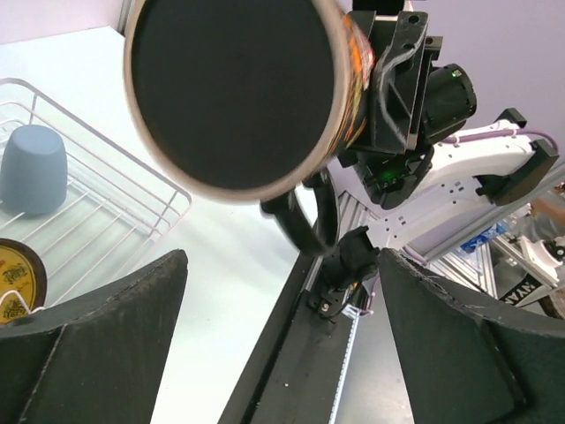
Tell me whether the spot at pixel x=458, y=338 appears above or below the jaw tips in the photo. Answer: below
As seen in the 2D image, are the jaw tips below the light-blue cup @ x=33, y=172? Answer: yep
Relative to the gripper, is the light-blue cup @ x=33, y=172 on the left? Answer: yep
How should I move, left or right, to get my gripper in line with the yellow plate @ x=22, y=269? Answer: left
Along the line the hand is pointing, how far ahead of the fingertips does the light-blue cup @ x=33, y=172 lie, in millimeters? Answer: 231 millimeters
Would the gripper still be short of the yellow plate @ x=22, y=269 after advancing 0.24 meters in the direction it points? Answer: nope
